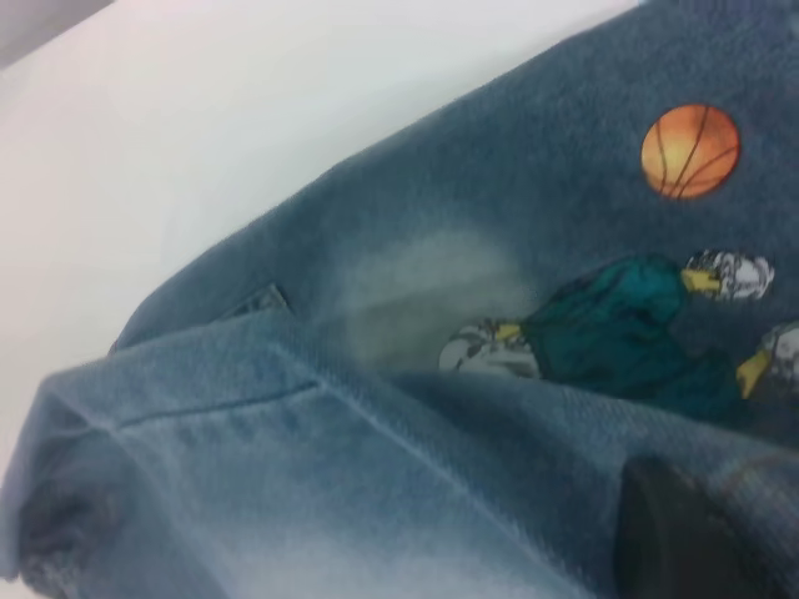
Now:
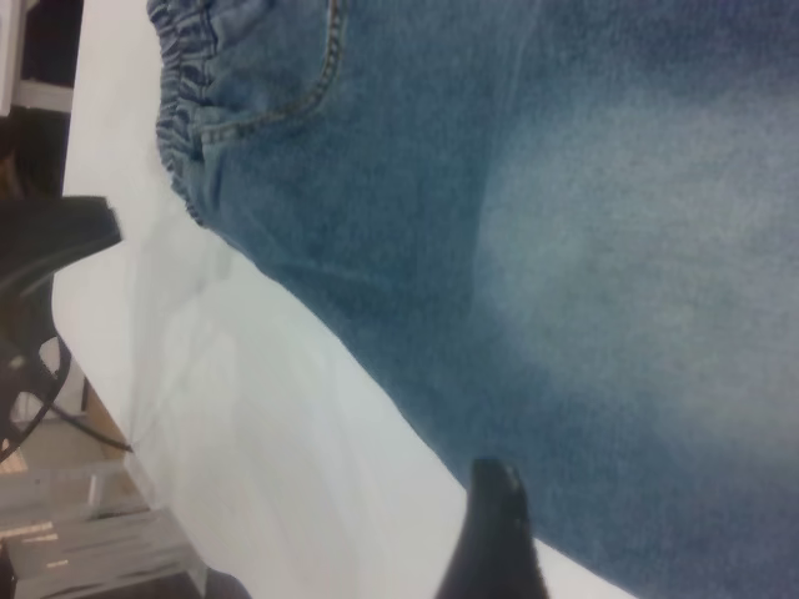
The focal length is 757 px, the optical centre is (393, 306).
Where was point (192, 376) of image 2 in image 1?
out of view
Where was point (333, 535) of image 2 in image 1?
out of view
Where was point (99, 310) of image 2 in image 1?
out of view
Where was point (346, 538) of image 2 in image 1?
out of view
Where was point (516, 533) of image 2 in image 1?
on the gripper
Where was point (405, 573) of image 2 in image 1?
out of view
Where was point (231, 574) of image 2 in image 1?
out of view
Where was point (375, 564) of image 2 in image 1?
out of view
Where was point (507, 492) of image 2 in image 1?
on the gripper
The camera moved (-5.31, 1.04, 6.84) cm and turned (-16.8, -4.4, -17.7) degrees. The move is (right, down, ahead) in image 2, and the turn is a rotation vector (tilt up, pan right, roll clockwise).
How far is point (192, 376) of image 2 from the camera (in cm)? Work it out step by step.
In image 1: out of view, so can't triangulate
Depth ≈ 50.4 cm
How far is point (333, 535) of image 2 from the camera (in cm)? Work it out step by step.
In image 1: out of view, so can't triangulate
Depth ≈ 38.3 cm
